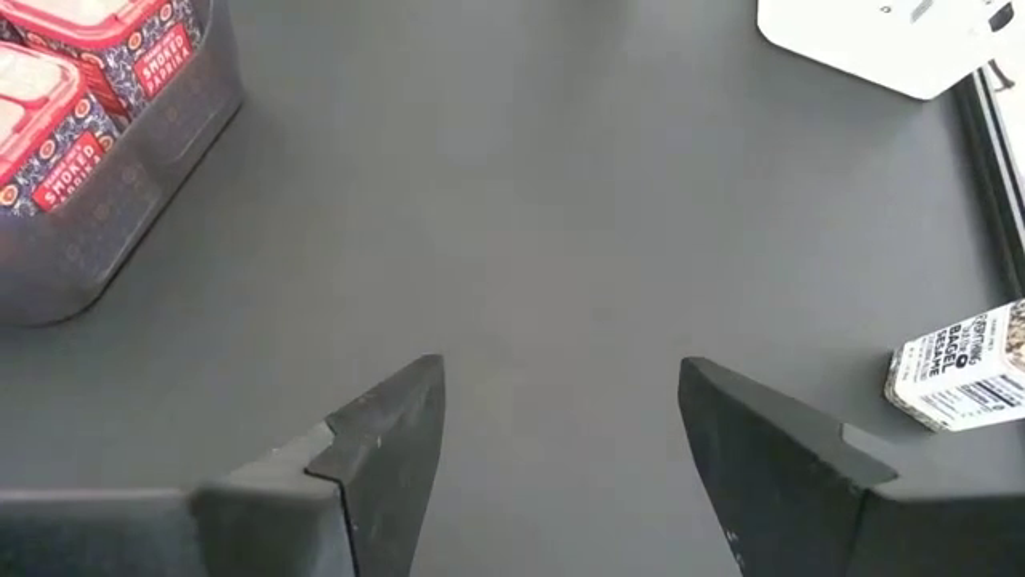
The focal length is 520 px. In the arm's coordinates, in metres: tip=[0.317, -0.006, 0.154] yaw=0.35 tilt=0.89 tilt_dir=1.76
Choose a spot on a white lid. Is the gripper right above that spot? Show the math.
White lid: at (29, 72)
Spot straight below the gripper: (472, 494)
Error right in the picture: about -0.185 m
Error up in the picture: about 0.131 m
Picture right, in the arm's axes = (cos(yaw), sin(yaw)) = (cos(0.35), sin(0.35)) = (0.939, 0.343)
Picture up, in the arm's axes = (-sin(yaw), cos(yaw)) = (-0.343, 0.939)
Move = error right * picture right + error up * picture up = -0.185 * (0.939, 0.343) + 0.131 * (-0.343, 0.939) = (-0.219, 0.060) m
Target = tip + move = (0.317, -0.006) + (-0.219, 0.060) = (0.098, 0.054) m
Distance to move = sqrt((-0.219)^2 + 0.060^2) = 0.227 m
Lined up (within 0.02 m)? 0.227 >= 0.02, so no
